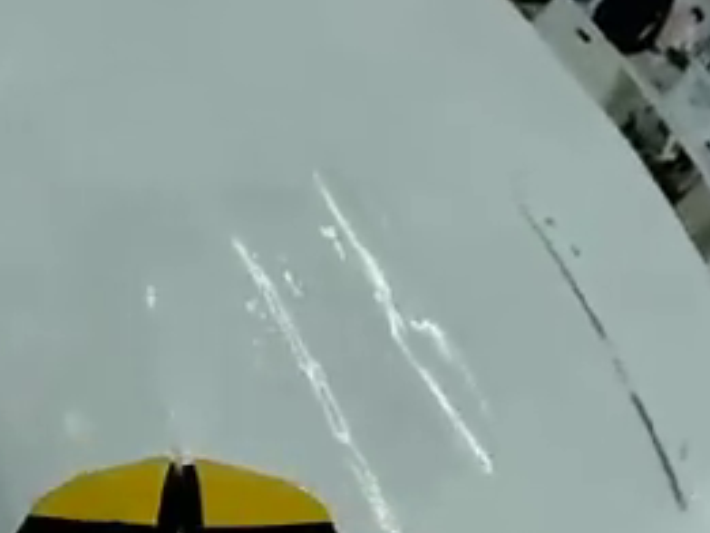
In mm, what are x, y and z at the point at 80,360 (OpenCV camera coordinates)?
(-85, 32, 168)

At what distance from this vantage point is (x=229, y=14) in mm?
340

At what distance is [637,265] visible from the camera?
0.582 metres

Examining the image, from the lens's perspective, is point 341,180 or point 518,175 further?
point 518,175

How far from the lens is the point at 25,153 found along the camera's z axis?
191 millimetres

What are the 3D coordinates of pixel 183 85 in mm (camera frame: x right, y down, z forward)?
(-84, -91, 272)

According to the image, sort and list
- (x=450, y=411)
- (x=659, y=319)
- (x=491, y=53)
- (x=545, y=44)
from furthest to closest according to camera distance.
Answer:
(x=545, y=44)
(x=491, y=53)
(x=659, y=319)
(x=450, y=411)

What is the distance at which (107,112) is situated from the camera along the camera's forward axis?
0.751 ft

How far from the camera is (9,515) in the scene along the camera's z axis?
12.9cm

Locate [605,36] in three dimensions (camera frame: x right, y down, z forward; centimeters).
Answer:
(113.3, -89.5, 218.5)

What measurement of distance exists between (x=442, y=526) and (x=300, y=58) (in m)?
0.287

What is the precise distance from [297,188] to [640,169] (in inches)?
31.09

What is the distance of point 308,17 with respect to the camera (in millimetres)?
407

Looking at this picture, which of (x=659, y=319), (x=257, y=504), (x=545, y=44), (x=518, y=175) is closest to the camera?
(x=257, y=504)

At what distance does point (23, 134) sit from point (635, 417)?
1.447 ft

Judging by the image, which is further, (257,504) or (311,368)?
(311,368)

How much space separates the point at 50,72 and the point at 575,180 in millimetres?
521

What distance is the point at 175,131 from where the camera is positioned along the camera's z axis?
25.0 centimetres

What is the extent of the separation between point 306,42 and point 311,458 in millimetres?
284

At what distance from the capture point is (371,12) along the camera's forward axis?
0.495 metres

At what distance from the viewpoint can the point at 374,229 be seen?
0.998 feet

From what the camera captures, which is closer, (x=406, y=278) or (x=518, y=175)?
(x=406, y=278)

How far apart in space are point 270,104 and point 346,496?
0.679 feet
